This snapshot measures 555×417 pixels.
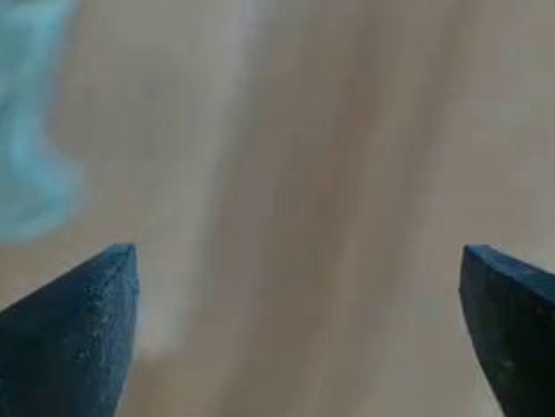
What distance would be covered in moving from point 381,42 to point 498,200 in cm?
5.1

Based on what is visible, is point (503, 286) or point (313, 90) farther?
point (313, 90)

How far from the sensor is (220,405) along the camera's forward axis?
0.157 m

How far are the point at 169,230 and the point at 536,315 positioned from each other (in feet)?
0.297

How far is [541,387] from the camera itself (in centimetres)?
8.6

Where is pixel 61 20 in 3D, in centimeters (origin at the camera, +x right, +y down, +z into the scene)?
(-5.3, -4.6, 13.8)

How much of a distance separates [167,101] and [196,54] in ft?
0.045

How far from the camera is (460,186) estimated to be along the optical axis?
0.152 metres

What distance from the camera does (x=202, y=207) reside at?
14.8 cm

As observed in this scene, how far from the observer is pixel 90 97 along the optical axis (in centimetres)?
14.2

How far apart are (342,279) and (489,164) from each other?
0.157 ft

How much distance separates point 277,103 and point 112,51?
0.141 ft

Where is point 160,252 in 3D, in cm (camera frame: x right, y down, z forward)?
(-3.0, 1.1, 14.9)

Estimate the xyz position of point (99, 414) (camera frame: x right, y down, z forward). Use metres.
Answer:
(-0.027, 0.031, 0.088)

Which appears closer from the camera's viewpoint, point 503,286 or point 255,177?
point 503,286

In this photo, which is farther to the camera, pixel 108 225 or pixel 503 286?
pixel 108 225

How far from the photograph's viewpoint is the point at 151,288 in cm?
15.1

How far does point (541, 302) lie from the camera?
0.275ft

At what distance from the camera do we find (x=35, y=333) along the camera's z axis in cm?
7.1

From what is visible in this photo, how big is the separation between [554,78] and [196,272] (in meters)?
0.104

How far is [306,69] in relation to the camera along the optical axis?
5.68 inches
